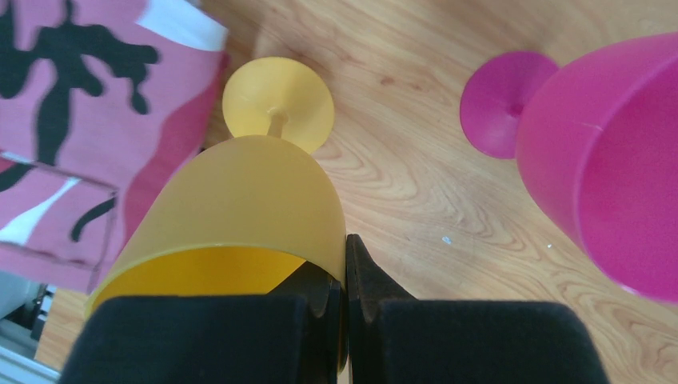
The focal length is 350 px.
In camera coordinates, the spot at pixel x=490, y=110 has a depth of 24.1cm.
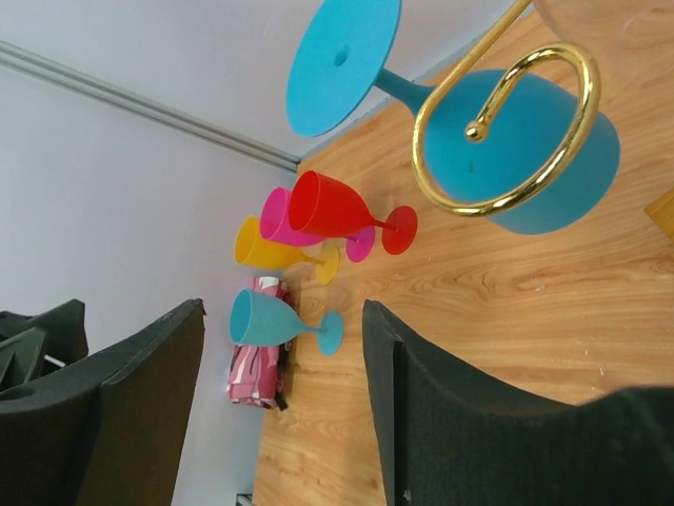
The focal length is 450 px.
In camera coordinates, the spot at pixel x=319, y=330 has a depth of 76.5cm.
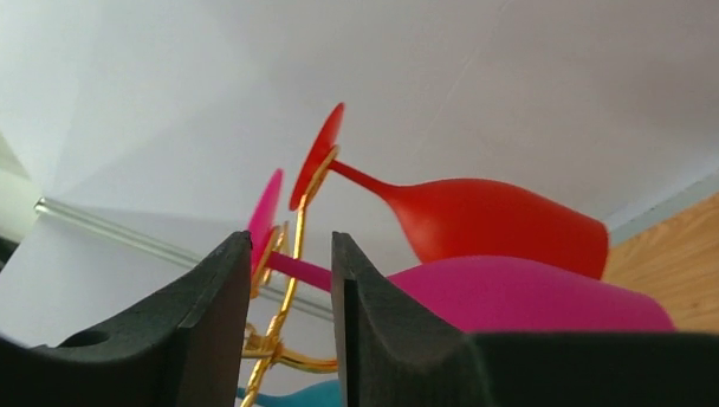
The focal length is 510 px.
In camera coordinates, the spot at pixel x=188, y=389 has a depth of 6.9cm.
